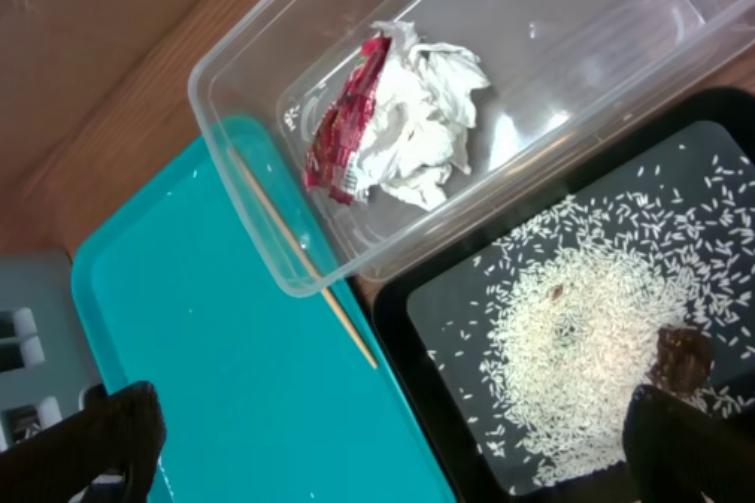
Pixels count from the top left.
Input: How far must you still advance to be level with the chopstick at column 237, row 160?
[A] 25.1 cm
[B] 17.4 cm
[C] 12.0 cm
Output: A
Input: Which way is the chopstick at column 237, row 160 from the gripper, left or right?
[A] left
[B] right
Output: A
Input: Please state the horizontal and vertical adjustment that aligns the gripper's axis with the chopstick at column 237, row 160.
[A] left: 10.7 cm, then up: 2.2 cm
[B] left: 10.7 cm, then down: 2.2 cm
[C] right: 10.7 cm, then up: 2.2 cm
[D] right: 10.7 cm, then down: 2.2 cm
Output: B
